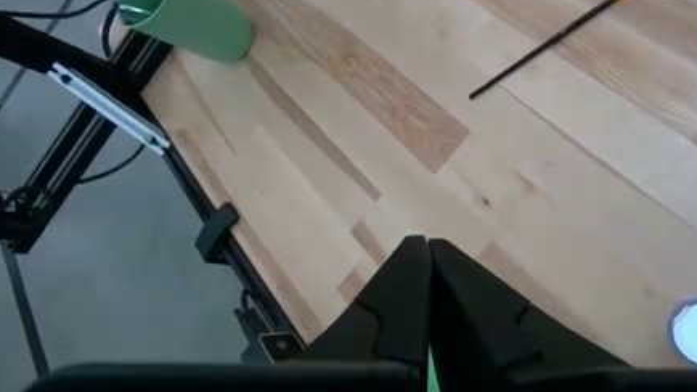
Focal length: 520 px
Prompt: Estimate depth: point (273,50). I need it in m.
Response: ~0.567 metres.

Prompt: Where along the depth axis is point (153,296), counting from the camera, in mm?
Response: ~1851 millimetres.

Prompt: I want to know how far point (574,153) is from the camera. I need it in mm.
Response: ~369 millimetres.

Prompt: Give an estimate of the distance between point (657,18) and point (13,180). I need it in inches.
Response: ~115.8 inches.

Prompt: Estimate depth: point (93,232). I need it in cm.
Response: ~212.8 centimetres.

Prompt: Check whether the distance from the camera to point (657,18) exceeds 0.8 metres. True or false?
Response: False.

